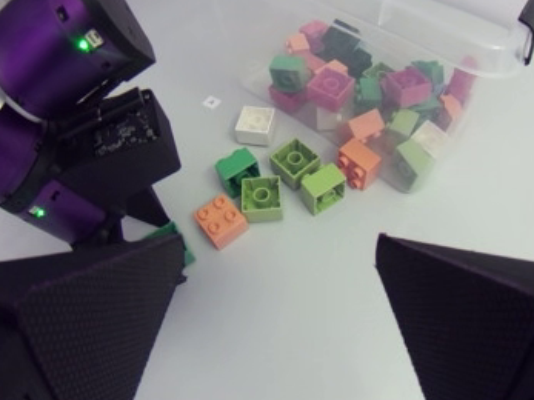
**Find the depth of the magenta brick at [331, 85].**
265 millimetres.

**Find the depth of the orange brick at [222, 222].**
268 millimetres.

**The orange brick at [222, 222] — how wide is it in reality?**
30 millimetres.

**Estimate the true distance between the magenta brick at [331, 85] and the orange brick at [222, 222].**
136 millimetres.

